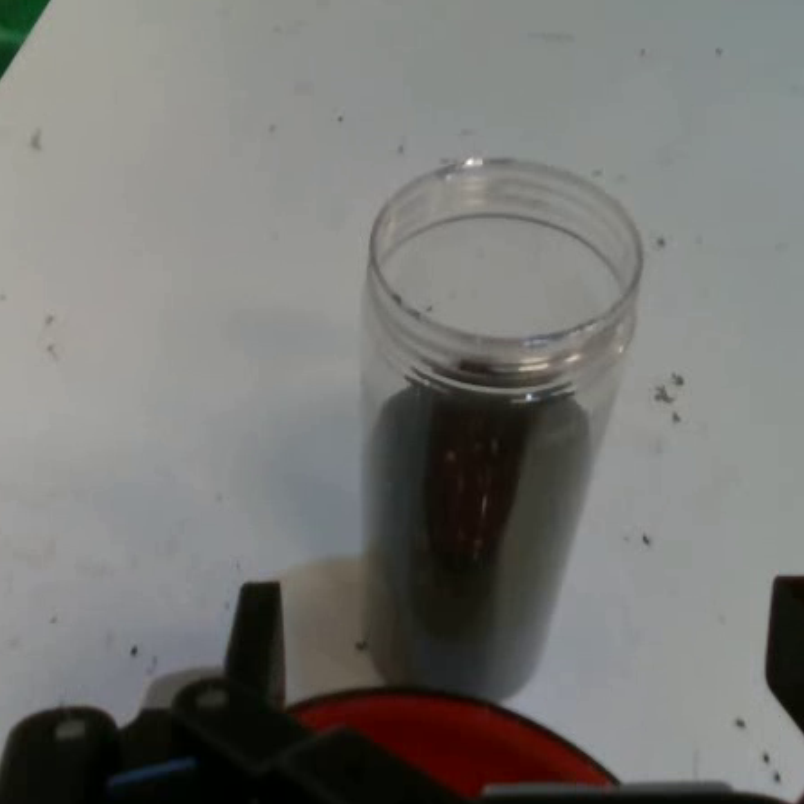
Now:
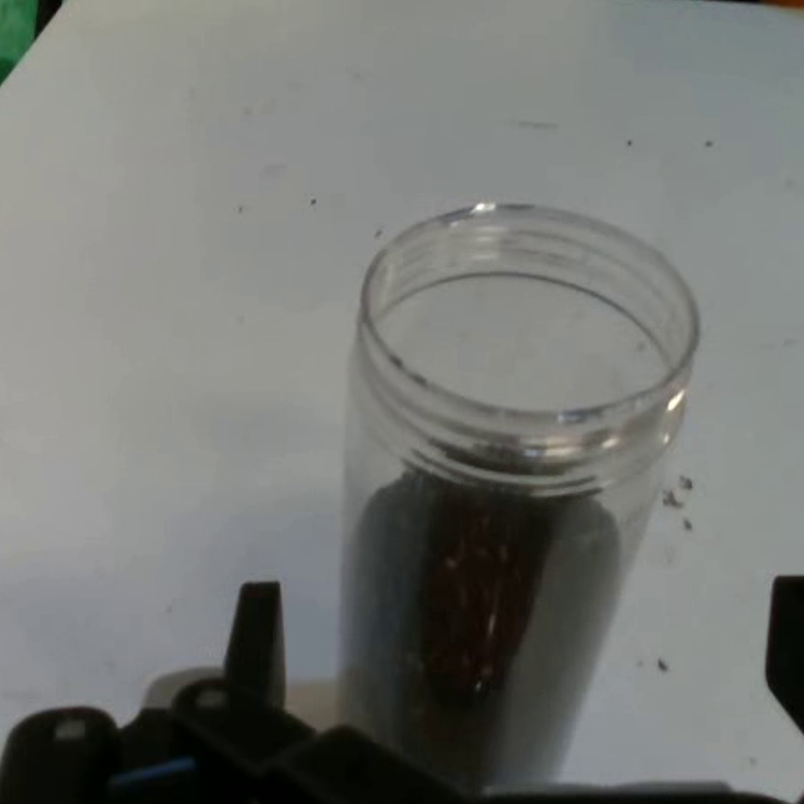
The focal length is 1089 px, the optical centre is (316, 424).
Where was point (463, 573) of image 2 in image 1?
[456, 463]
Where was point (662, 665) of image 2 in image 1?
[645, 540]
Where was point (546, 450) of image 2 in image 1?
[518, 368]
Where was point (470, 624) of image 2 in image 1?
[464, 504]
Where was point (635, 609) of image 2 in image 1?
[625, 492]
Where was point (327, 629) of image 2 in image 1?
[355, 513]
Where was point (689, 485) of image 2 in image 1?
[680, 381]
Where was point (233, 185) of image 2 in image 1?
[265, 104]
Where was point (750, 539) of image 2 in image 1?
[732, 428]
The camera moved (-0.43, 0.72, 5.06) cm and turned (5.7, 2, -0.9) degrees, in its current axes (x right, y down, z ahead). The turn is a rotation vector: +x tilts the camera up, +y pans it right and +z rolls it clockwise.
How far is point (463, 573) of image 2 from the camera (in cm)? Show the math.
Match in image 1: (456, 463)
Lens distortion: small
With the camera's turn undone = (456, 463) rotated by (-5.7, -2, 0.9) degrees = (417, 574)
Parallax in x = 417 − 463 = -46 px
Pixels from centre = 417 − 316 = 101 px
Depth = (focal length × move right − pixels from centre × move ahead) / parallax = (1089 × (-0.43) − 101 × 5.06) / (-46) = (-468.27 − 511.06) / (-46) = -979.33 / (-46) = 21.3 cm
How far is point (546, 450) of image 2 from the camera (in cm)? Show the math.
Match in image 1: (518, 368)
Lens distortion: small
With the camera's turn undone = (518, 368) rotated by (-5.7, -2, 0.9) degrees = (479, 479)
Parallax in x = 479 − 546 = -67 px
Pixels from centre = 479 − 316 = 163 px
Depth = (focal length × move right − pixels from centre × move ahead) / parallax = (1089 × (-0.43) − 163 × 5.06) / (-67) = (-468.27 − 824.78) / (-67) = -1293.05 / (-67) = 19.3 cm
